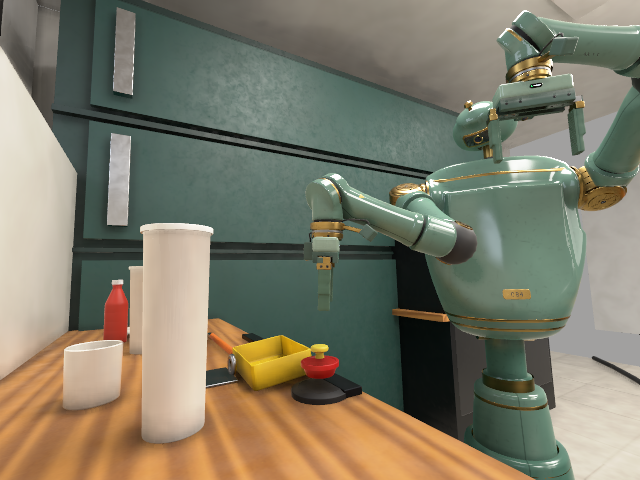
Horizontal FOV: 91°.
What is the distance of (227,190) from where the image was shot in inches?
69.26

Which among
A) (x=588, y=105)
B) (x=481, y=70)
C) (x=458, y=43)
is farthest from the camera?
(x=588, y=105)

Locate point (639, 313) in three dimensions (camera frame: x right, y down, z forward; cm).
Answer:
(529.8, 121.9, 517.7)

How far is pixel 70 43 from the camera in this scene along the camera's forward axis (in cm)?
149.8

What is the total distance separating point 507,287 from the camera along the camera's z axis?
2.525ft

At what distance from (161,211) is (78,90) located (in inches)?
26.66

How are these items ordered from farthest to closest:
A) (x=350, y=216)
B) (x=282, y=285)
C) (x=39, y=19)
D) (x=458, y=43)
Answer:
(x=458, y=43), (x=39, y=19), (x=282, y=285), (x=350, y=216)

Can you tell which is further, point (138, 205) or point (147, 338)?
point (138, 205)

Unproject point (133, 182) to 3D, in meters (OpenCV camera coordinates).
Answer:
(-0.916, -0.282, 1.533)

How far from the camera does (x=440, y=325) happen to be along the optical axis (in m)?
1.97

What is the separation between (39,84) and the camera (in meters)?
2.06

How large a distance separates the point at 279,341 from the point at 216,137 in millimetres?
1357

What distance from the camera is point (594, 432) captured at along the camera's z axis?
7.125 ft

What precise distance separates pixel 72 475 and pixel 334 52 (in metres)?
2.96

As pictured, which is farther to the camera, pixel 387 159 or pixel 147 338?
pixel 387 159

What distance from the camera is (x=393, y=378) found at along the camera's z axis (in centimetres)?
220.2

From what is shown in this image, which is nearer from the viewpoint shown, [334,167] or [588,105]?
[334,167]

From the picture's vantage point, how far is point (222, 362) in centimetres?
81.1

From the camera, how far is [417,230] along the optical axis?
604 mm

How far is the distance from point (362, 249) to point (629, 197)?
590.7 cm

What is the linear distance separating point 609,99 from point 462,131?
159.61 inches

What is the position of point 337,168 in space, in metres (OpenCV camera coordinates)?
(0.121, -0.493, 2.155)

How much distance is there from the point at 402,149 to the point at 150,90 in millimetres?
1769
